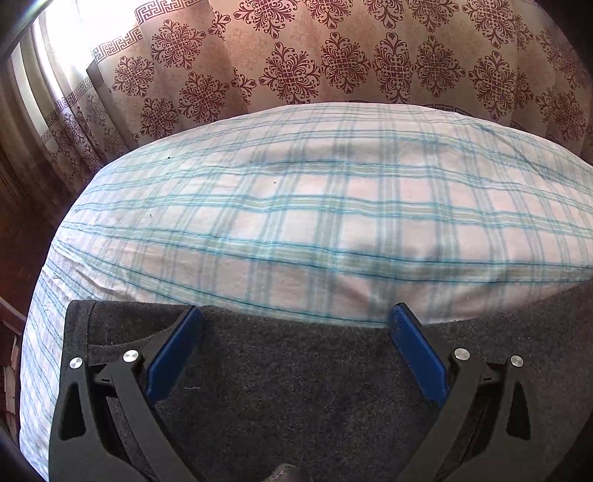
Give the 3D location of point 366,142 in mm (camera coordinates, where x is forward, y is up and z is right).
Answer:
(151, 75, 54)

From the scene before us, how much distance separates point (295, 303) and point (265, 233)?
45 millimetres

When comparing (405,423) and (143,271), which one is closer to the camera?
(405,423)

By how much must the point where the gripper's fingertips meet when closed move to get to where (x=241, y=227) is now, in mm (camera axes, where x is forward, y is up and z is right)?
(7, 45, -33)

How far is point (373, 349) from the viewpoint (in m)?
0.092

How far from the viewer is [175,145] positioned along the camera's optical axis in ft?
0.796

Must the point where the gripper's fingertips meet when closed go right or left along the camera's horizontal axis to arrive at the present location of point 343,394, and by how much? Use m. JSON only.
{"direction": "right", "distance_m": 0.022}

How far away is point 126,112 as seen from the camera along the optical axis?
0.397m

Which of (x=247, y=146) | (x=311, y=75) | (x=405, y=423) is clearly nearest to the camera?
(x=405, y=423)

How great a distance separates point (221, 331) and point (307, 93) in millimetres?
414

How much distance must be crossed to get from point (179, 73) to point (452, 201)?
0.540 meters

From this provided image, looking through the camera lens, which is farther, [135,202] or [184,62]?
[184,62]

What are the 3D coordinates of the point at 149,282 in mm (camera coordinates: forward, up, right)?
(135, -27, -101)

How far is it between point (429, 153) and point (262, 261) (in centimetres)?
13.6

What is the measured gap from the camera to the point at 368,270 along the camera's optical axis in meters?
0.106

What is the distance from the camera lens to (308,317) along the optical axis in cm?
10.7

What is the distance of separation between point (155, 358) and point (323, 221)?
0.106 m

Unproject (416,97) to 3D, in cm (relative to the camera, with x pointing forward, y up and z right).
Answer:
(33.2, 28.6, 23.9)

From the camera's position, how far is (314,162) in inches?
6.01

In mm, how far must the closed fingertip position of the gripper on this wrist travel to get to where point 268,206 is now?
61

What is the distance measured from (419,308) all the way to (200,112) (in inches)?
21.83

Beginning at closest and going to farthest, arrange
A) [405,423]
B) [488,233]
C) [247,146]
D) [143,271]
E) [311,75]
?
[405,423] → [488,233] → [143,271] → [247,146] → [311,75]

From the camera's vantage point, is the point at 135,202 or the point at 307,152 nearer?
the point at 307,152

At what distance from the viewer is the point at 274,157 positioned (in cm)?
16.6

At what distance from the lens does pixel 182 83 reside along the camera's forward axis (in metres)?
0.365

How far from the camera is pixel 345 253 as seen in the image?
0.112 meters

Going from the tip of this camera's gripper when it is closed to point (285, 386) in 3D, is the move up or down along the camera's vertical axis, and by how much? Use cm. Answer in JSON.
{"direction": "down", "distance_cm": 3.1}
